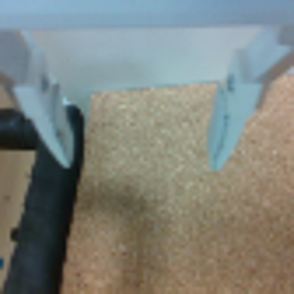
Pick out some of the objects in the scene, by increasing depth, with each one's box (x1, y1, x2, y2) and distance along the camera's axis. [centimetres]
black foam tube: [4, 105, 84, 294]; 19.6 cm
black foam tube: [0, 108, 38, 150]; 25.4 cm
cork board: [63, 77, 294, 294]; 37.0 cm

